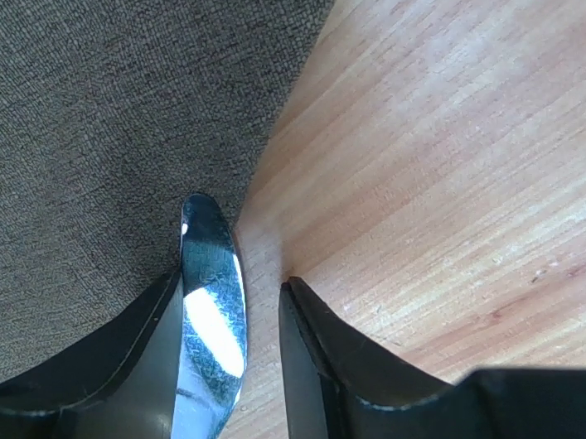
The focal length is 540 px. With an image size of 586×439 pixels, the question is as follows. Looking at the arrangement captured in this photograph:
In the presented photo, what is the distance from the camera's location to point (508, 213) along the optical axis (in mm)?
143

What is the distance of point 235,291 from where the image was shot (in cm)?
14.8

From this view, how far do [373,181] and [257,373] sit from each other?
2.90 inches

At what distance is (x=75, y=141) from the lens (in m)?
0.13

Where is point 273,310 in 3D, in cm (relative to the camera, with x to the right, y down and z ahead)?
(-0.6, 2.7, 15.7)

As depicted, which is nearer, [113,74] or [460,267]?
[113,74]

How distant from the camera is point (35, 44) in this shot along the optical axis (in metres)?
0.12

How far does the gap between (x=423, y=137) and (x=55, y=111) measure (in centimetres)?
8.9

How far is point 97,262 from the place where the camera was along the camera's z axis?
147 millimetres

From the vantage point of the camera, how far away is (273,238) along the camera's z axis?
145 mm

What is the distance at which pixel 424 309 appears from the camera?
15.8 centimetres

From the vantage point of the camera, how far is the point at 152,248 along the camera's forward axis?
14.5 centimetres

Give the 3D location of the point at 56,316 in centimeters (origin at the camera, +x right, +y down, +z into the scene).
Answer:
(-7.2, 3.0, 15.6)

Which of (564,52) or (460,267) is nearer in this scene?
(564,52)

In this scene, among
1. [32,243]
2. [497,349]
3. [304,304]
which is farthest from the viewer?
[497,349]

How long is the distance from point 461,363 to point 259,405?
0.213 feet

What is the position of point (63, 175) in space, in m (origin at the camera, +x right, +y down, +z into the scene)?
(-0.060, -0.012, 0.133)

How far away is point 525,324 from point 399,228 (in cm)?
5.0

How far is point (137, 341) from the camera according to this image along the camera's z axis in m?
0.09

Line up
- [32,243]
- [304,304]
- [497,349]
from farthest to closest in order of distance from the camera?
[497,349], [32,243], [304,304]

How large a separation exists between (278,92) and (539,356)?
11.2 cm
